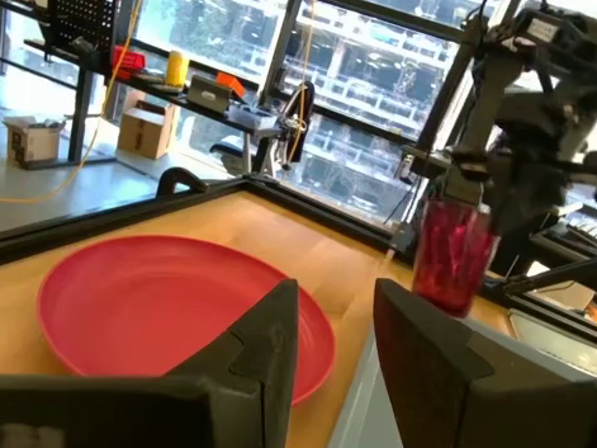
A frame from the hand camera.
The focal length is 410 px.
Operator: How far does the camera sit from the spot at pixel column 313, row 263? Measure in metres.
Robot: 0.583 m
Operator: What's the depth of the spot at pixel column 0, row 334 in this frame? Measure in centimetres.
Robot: 29.0 cm
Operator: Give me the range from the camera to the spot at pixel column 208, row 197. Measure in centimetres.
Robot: 67.6 cm
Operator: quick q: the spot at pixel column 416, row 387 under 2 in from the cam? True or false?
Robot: false
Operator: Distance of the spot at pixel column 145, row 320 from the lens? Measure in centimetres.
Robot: 35.4 cm
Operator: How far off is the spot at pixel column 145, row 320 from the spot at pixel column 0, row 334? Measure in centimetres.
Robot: 10.3 cm
